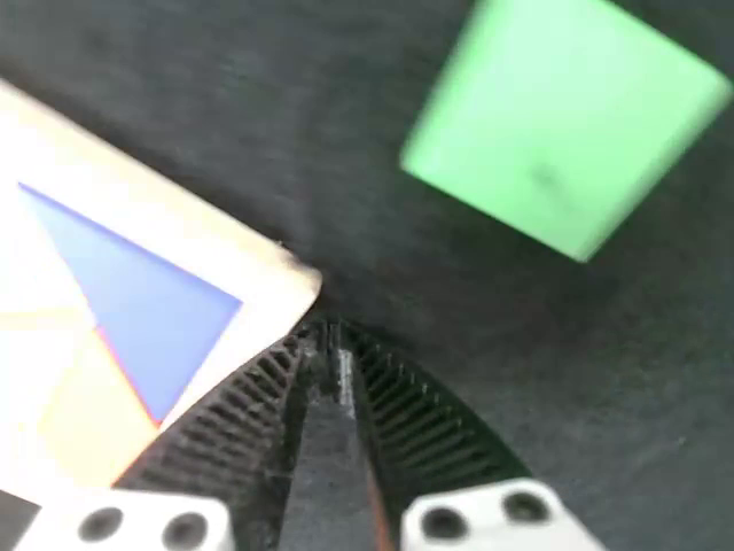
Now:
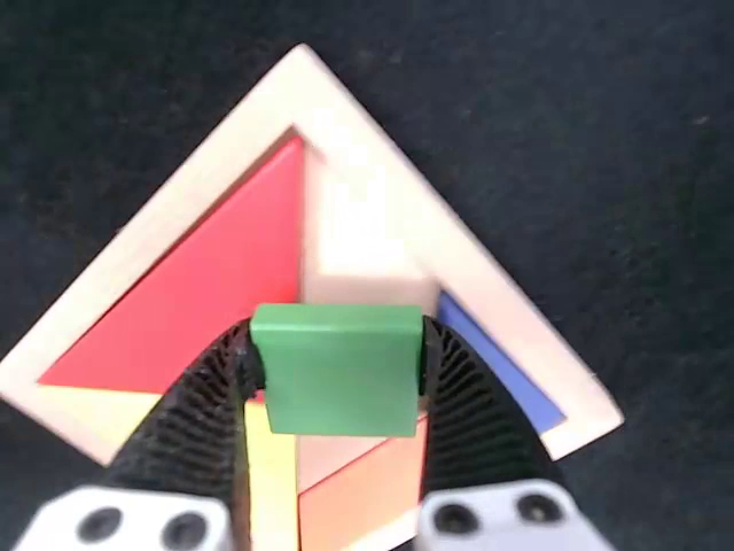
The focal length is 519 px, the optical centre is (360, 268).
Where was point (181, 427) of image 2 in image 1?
on the gripper
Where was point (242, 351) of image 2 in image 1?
on the gripper
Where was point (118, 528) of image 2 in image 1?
on the gripper
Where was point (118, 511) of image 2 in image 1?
on the gripper
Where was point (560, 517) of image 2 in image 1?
on the gripper
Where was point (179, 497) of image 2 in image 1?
on the gripper
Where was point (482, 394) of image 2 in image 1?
on the gripper
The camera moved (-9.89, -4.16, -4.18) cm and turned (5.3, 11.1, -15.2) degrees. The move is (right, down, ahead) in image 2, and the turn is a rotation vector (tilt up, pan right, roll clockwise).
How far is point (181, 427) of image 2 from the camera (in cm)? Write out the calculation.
In image 1: it moves with the camera, so can't triangulate
Estimated depth ≈ 9.3 cm
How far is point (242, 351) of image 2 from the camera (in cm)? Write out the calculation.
In image 1: it moves with the camera, so can't triangulate
Estimated depth ≈ 11.6 cm
